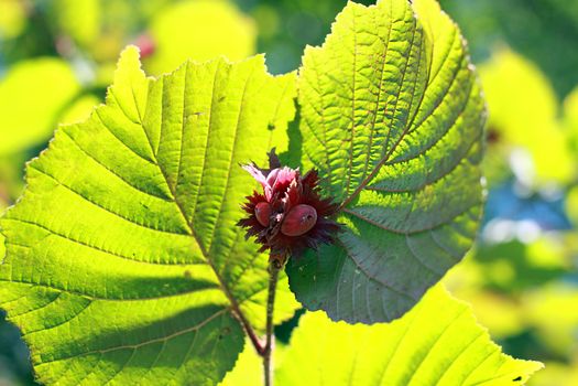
(1) Need to know how long the leaf midrib seen at <184, 216> is before moving on.
Solution: 11.5cm
(2) For the fuzzy red bract seen at <287, 211>, is its width over 5cm? True or false?
Solution: false
(3) What depth does the camera see the red hazelnut seen at <298, 221> at?
Solution: 44.9cm
(4) Estimate the red hazelnut seen at <298, 221>'s real width, not how big it looks in the image.
Solution: 1.0cm
(5) Need to know how long the red hazelnut seen at <298, 221> is before moving on.
Solution: 1.4cm
(6) In this picture, how far from the camera is the fuzzy red bract seen at <287, 211>?
Solution: 44.9cm
